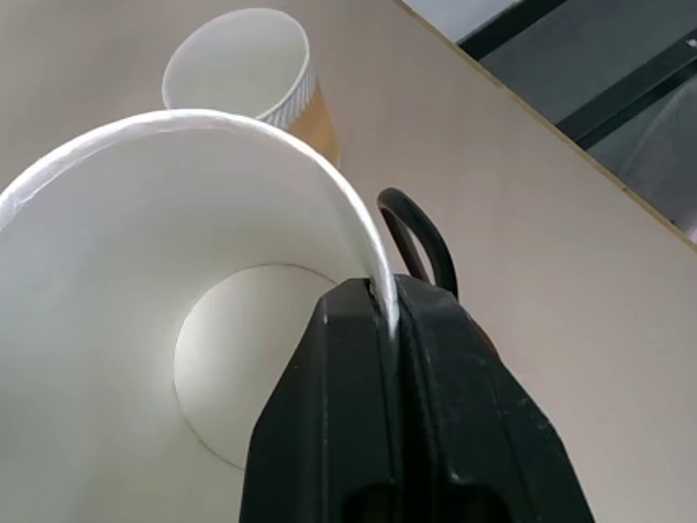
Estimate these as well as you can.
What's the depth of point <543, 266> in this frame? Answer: Its depth is about 302 mm.
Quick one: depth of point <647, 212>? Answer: Somewhere near 300 mm.
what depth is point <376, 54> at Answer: About 377 mm.
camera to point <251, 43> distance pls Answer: Approximately 290 mm.
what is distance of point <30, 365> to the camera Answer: Looks like 112 mm.
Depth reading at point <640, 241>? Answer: Depth: 295 mm.
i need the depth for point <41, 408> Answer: It's roughly 114 mm from the lens.
